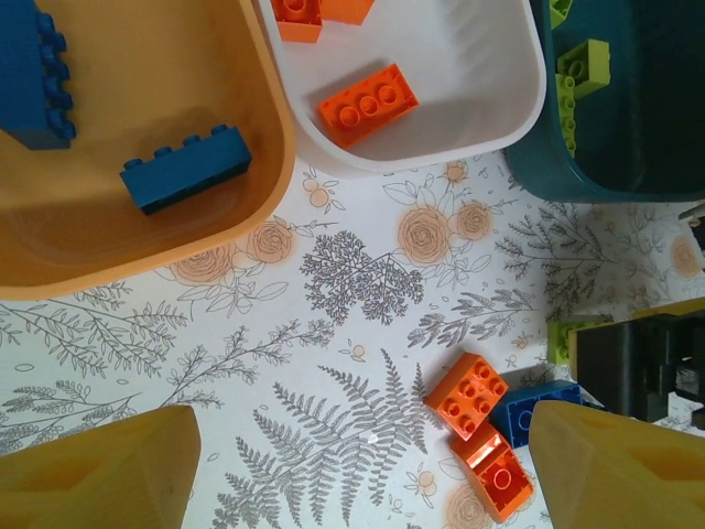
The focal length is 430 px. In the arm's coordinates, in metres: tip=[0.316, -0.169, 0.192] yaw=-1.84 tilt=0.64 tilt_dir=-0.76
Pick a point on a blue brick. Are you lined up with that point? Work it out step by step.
Blue brick: at (158, 182)
Where the gripper would land, going straight down: (267, 352)
Error right in the picture ~ -0.059 m
Error up in the picture ~ 0.091 m
Picture right, in the arm's axes = (cos(yaw), sin(yaw)) = (cos(-1.84), sin(-1.84)) = (-0.266, -0.964)
Picture up, in the arm's axes = (-sin(yaw), cos(yaw)) = (0.964, -0.266)
Move = error right * picture right + error up * picture up = -0.059 * (-0.266, -0.964) + 0.091 * (0.964, -0.266) = (0.103, 0.033) m
Goal = tip + move = (0.316, -0.169) + (0.103, 0.033) = (0.419, -0.136) m
Distance to move = sqrt(0.103**2 + 0.033**2) = 0.108 m
Lined up (within 0.02 m)? 0.108 >= 0.02, so no
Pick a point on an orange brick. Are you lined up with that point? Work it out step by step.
Orange brick: at (470, 390)
Where the gripper would land, going straight down: (267, 352)
Error right in the picture ~ 0.130 m
Error up in the picture ~ -0.030 m
Picture right, in the arm's axes = (cos(yaw), sin(yaw)) = (cos(-1.84), sin(-1.84)) = (-0.266, -0.964)
Picture up, in the arm's axes = (-sin(yaw), cos(yaw)) = (0.964, -0.266)
Move = error right * picture right + error up * picture up = 0.130 * (-0.266, -0.964) + (-0.030) * (0.964, -0.266) = (-0.064, -0.117) m
Goal = tip + move = (0.316, -0.169) + (-0.064, -0.117) = (0.252, -0.286) m
Distance to move = sqrt((-0.064)**2 + (-0.117)**2) = 0.133 m
Lined up (within 0.02 m)? 0.133 >= 0.02, so no
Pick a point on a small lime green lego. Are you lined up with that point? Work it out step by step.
Small lime green lego: at (586, 63)
Where the gripper would land, going straight down: (267, 352)
Error right in the picture ~ 0.230 m
Error up in the picture ~ 0.205 m
Picture right, in the arm's axes = (cos(yaw), sin(yaw)) = (cos(-1.84), sin(-1.84)) = (-0.266, -0.964)
Picture up, in the arm's axes = (-sin(yaw), cos(yaw)) = (0.964, -0.266)
Move = error right * picture right + error up * picture up = 0.230 * (-0.266, -0.964) + 0.205 * (0.964, -0.266) = (0.136, -0.276) m
Goal = tip + move = (0.316, -0.169) + (0.136, -0.276) = (0.452, -0.445) m
Distance to move = sqrt(0.136**2 + (-0.276)**2) = 0.308 m
Lined up (within 0.02 m)? 0.308 >= 0.02, so no
